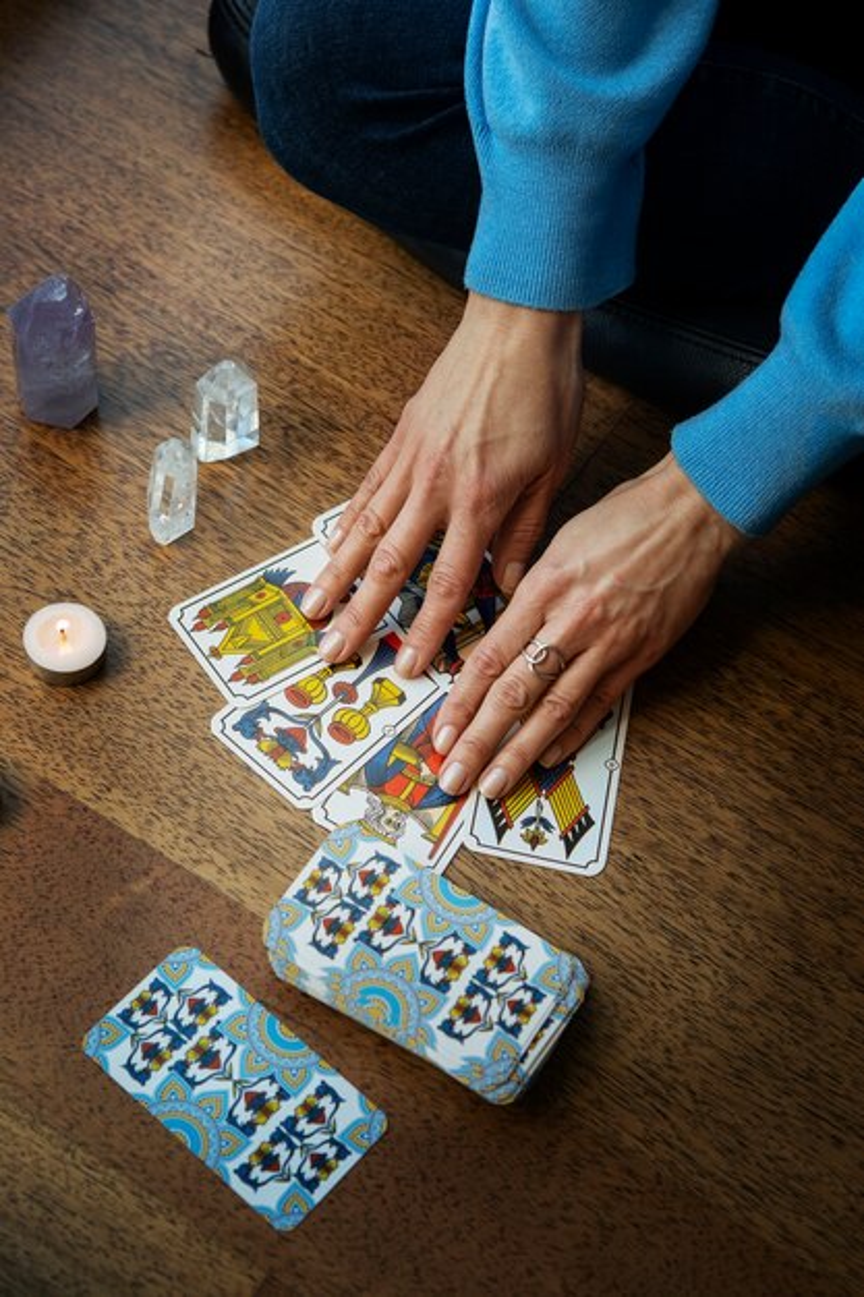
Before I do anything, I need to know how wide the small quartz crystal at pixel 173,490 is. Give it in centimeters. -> Maybe 2.1 cm.
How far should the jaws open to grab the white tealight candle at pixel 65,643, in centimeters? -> Close to 3.8 cm.
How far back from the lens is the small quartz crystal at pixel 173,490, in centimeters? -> 95.9 cm.
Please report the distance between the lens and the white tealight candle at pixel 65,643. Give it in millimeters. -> Around 917 mm.
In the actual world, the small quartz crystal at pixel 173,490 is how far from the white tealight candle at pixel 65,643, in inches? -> approx 3.7 in
